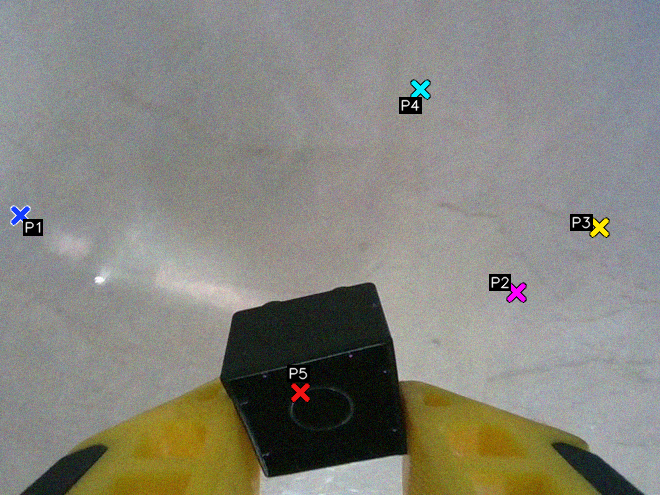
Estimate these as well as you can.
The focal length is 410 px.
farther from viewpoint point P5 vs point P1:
point P1
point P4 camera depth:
131 millimeters
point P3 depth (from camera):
173 millimeters
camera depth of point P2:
177 millimeters
